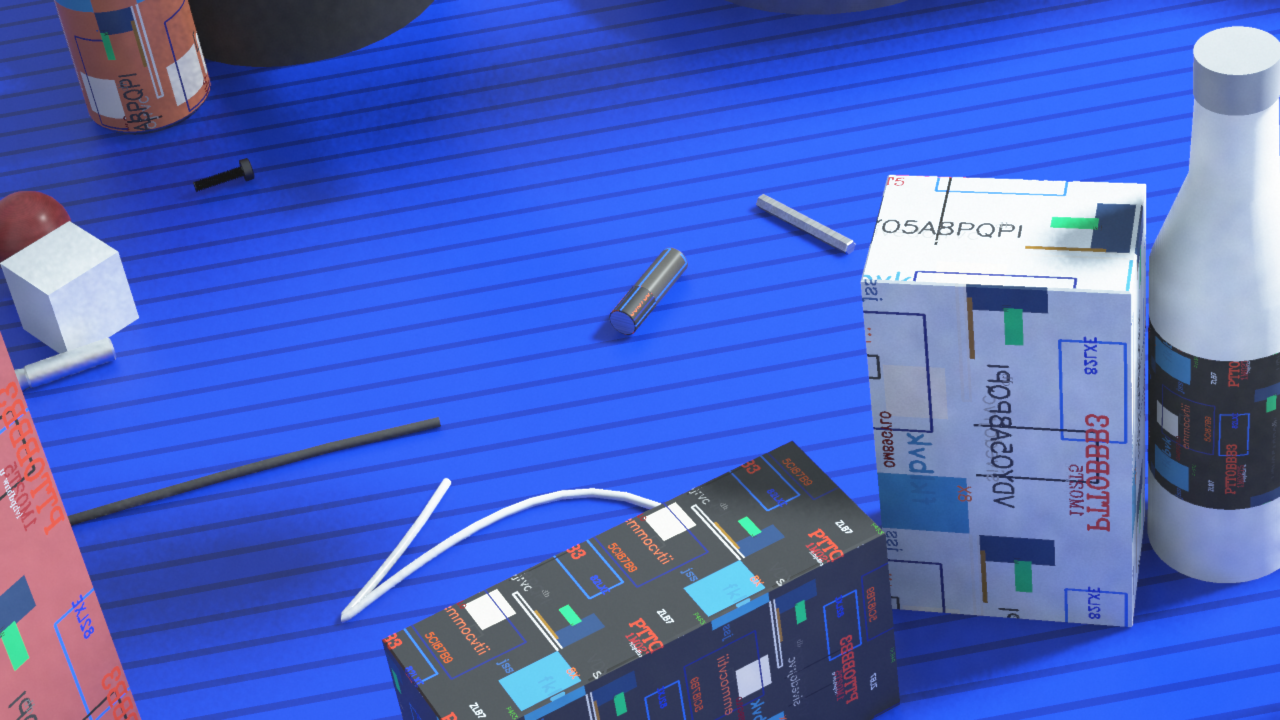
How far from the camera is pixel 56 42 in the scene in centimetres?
144.6

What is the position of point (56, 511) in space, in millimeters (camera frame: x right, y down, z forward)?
(-216, 56, 958)

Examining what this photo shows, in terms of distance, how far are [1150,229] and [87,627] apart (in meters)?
0.519

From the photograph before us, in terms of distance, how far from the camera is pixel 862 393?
113.5 cm

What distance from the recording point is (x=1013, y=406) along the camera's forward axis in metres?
0.949

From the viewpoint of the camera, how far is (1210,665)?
0.990m

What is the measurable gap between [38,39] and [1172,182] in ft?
2.093

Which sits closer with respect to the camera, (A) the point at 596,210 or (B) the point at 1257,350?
(B) the point at 1257,350

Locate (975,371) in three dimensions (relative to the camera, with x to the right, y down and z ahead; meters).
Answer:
(0.122, 0.004, 0.942)

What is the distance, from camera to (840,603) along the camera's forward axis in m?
0.943

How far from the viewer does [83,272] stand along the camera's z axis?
120.6 centimetres

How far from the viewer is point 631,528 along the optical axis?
95.2 cm

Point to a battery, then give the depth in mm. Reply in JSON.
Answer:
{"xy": [648, 291], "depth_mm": 1188}

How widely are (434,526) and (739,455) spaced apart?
5.28 inches

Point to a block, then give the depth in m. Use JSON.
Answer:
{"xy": [70, 289], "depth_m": 1.204}

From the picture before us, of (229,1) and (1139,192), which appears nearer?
(1139,192)

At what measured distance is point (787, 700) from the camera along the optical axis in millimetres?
957

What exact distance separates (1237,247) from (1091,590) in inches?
6.09

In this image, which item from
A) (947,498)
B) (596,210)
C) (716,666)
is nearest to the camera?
(716,666)
